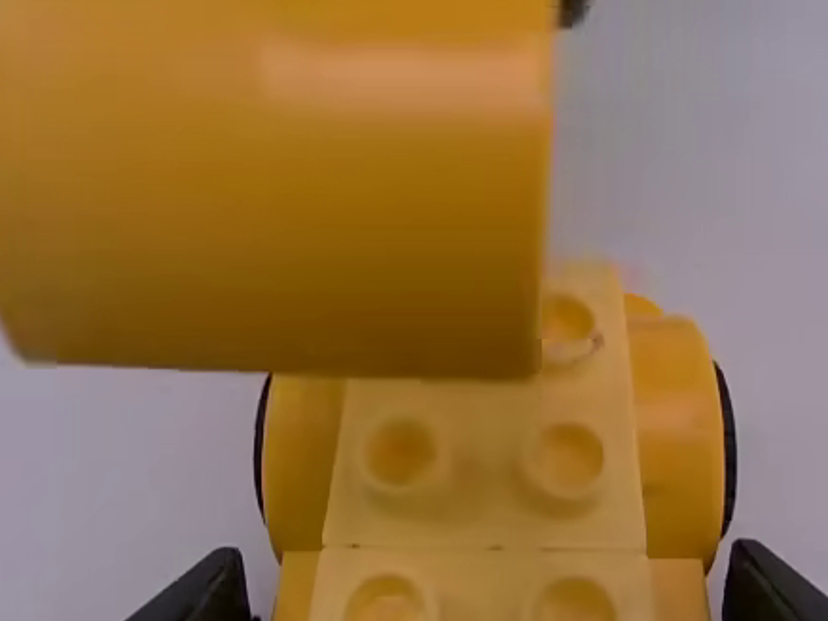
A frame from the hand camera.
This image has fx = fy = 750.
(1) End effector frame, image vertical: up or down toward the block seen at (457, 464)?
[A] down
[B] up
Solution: B
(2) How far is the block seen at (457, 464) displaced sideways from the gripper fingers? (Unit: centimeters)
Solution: left by 0.3cm
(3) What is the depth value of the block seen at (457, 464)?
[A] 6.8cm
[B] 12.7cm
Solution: A
